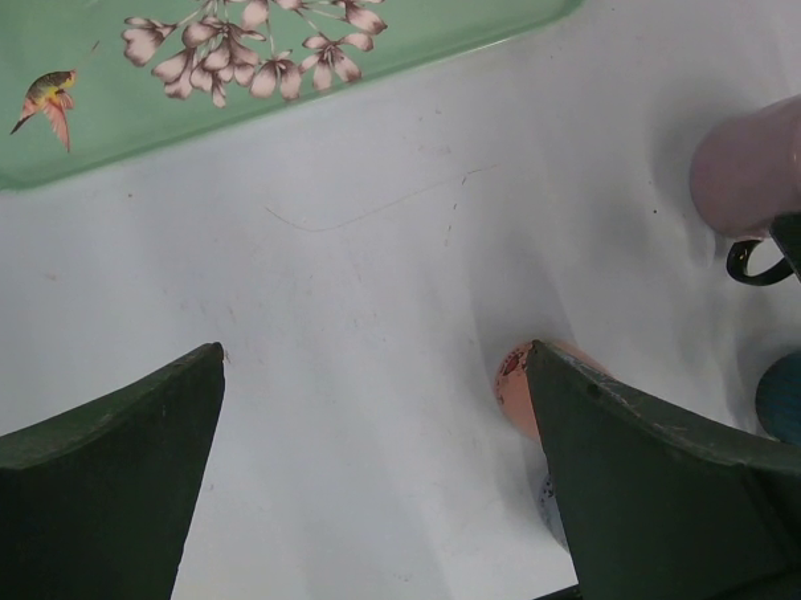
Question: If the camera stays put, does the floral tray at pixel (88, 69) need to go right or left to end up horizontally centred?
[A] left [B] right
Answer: [B]

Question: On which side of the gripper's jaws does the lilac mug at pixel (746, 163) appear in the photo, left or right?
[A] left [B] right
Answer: [B]

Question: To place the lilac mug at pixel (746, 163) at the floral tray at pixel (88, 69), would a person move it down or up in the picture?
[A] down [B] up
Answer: [B]

